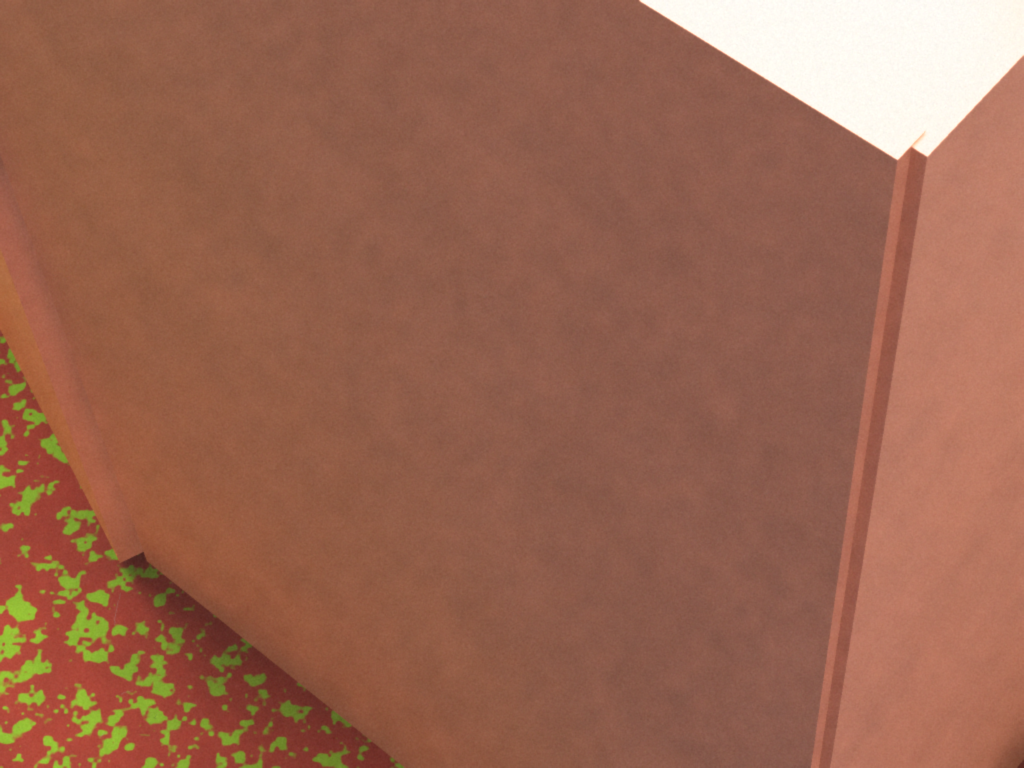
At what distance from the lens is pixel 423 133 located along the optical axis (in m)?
0.572

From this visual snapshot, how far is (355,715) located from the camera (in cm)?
96.7

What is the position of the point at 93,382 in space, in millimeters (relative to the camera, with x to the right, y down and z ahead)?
(-150, -1, 897)

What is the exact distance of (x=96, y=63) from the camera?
681 mm

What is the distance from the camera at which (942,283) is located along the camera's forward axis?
501 mm

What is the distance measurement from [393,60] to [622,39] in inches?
3.46

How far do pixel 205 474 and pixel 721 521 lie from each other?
1.038 feet

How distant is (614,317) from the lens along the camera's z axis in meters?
0.570

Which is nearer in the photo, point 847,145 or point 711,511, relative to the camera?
point 847,145

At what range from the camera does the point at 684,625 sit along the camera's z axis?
0.670 metres

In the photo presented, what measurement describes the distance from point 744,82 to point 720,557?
0.615 feet

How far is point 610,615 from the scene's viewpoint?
703 mm

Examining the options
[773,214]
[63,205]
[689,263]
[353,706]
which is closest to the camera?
[773,214]

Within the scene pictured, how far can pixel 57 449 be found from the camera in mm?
1055

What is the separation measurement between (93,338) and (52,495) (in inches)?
7.84

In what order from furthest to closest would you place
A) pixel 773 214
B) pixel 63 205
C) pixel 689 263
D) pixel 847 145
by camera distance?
pixel 63 205
pixel 689 263
pixel 773 214
pixel 847 145

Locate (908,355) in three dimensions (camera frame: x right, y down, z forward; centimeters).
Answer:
(8.1, -0.6, 51.1)

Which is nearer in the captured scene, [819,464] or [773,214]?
[773,214]

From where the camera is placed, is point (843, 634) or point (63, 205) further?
point (63, 205)

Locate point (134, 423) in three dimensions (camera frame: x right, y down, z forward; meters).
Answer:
(-0.136, 0.014, 0.897)

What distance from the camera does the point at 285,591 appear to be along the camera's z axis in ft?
2.999

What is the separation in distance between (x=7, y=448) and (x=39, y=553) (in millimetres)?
54
